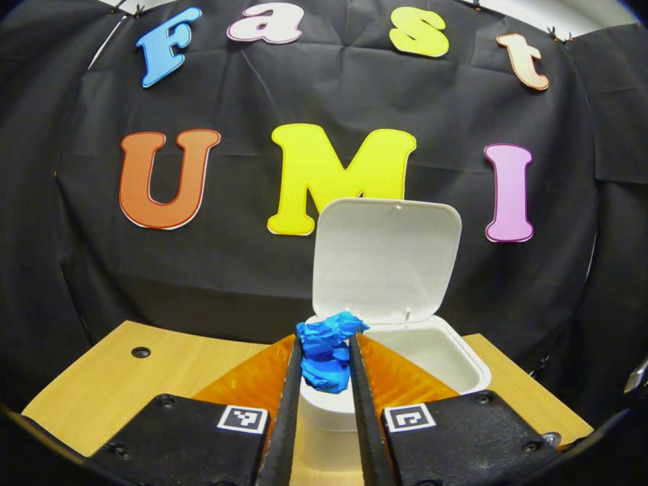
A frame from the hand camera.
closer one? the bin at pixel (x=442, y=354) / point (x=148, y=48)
the bin at pixel (x=442, y=354)
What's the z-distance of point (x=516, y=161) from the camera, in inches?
21.5 inches
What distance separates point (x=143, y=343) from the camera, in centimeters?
55.0 centimeters
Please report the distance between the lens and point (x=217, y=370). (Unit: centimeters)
53.4 centimeters
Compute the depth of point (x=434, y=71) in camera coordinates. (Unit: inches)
21.0 inches
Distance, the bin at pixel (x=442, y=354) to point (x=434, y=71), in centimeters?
74.0 centimeters
